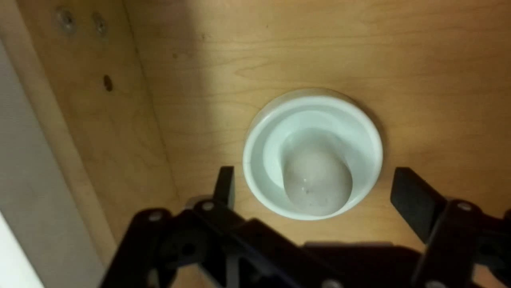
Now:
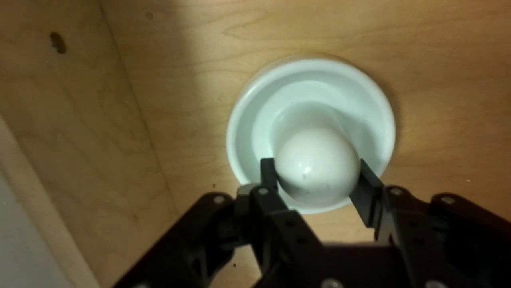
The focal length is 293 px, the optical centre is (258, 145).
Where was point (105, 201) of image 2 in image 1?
[133, 207]
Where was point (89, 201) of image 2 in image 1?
[123, 207]
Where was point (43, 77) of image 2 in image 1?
[98, 112]
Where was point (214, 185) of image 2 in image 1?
hidden
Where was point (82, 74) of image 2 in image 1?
[121, 106]
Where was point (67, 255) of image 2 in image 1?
[107, 248]
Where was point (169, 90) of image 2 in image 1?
[186, 115]
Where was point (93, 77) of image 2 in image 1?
[129, 106]
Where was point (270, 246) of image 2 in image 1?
on the gripper
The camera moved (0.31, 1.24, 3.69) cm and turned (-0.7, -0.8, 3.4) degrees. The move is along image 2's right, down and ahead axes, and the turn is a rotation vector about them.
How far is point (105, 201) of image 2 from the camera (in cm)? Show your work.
In image 1: (133, 207)
Lens distortion: small
Without the rotation = (133, 207) rotated by (0.7, 0.8, -3.4) degrees = (142, 210)
Shift in x = 142 - 105 = 37 px
Pixels from centre = 142 - 258 = -116 px
Depth = (focal length * move right - pixels from centre * move ahead) / shift = (293 * 0.31 - (-116) * 3.69) / 37 = (90.83 - (-428.04)) / 37 = 518.87 / 37 = 14.0 cm
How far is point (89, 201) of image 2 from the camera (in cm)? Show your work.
In image 1: (123, 207)
Lens distortion: small
Without the rotation = (123, 207) rotated by (0.7, 0.8, -3.4) degrees = (132, 211)
Shift in x = 132 - 89 = 43 px
Pixels from centre = 132 - 258 = -126 px
Depth = (focal length * move right - pixels from centre * move ahead) / shift = (293 * 0.31 - (-126) * 3.69) / 43 = (90.83 - (-464.94)) / 43 = 555.77 / 43 = 12.9 cm
